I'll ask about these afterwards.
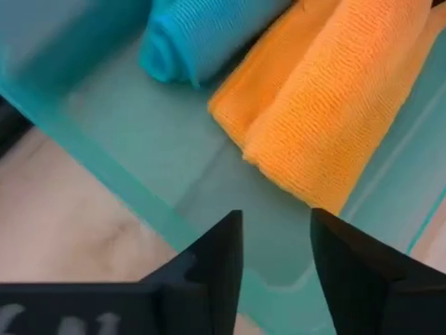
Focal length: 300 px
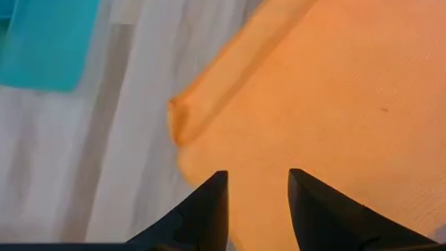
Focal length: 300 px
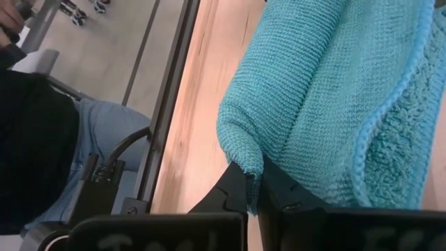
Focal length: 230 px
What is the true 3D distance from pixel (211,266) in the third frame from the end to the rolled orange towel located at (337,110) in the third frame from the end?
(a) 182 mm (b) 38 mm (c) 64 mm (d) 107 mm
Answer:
d
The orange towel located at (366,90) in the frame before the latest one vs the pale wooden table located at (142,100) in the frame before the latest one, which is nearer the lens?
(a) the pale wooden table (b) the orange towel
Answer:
b
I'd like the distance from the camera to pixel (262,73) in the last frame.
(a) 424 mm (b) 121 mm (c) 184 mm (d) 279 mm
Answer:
b
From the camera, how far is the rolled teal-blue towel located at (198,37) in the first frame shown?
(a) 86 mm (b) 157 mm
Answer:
b
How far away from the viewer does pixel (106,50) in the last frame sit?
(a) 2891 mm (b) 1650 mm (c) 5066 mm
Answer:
b
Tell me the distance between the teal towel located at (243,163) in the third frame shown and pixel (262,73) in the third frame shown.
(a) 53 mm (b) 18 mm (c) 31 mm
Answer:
a
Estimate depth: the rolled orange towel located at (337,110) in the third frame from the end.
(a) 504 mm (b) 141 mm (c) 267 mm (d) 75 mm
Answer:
b
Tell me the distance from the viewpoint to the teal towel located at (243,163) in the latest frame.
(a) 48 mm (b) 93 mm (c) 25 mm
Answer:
b
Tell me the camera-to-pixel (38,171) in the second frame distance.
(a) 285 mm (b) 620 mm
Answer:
a
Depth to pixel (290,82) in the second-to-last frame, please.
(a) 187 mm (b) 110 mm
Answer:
a
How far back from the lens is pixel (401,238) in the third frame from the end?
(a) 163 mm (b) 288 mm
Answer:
a
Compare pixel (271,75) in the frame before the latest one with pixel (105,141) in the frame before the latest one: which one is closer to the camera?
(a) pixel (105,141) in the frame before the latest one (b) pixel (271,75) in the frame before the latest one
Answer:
b
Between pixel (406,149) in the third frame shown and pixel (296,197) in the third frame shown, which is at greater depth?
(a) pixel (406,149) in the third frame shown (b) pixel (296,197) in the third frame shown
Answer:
a
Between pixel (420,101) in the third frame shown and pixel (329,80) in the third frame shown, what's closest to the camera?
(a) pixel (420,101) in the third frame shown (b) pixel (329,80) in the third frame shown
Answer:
a
